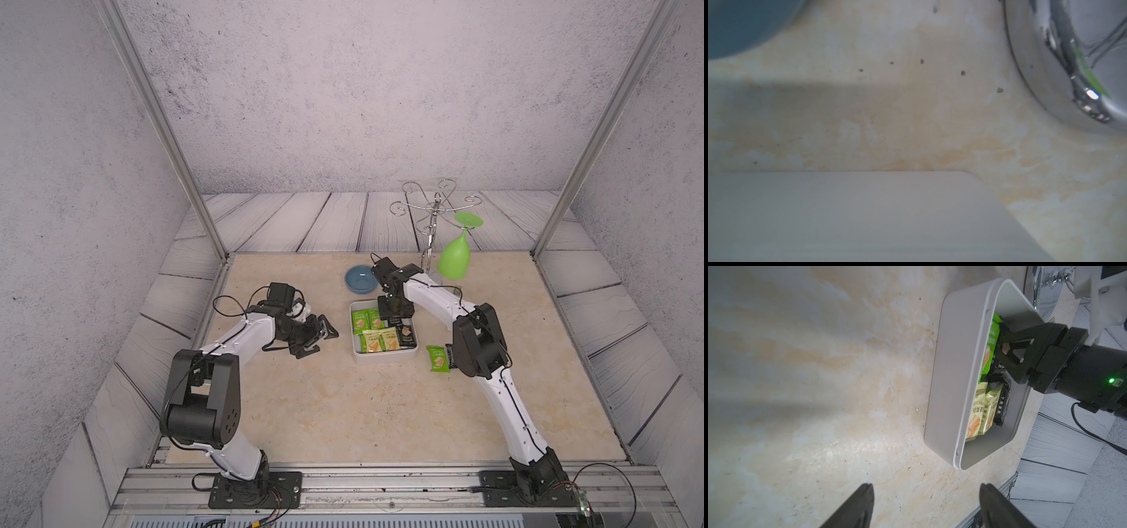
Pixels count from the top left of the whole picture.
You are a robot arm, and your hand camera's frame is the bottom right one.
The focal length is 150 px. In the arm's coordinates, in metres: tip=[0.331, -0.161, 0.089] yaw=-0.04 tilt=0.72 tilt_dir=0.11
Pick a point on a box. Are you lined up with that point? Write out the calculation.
Box: at (952, 375)
Where the gripper would land, going straight down: (872, 434)
Error right in the picture ≈ 0.077 m
Error up in the picture ≈ 0.050 m
Picture right, in the arm's axes = (cos(yaw), sin(yaw)) = (cos(-0.04), sin(-0.04)) = (0.999, -0.040)
Picture up, in the arm's axes = (-sin(yaw), cos(yaw)) = (0.040, 0.999)
Move = error right × picture right + error up × picture up = 0.077 × (0.999, -0.040) + 0.050 × (0.040, 0.999) = (0.079, 0.047) m
Goal = tip + move = (0.331, -0.161) + (0.079, 0.047) = (0.410, -0.114) m
Length of the move = √(0.079² + 0.047²) = 0.092 m
Lined up (within 0.02 m)? 0.092 ≥ 0.02, so no
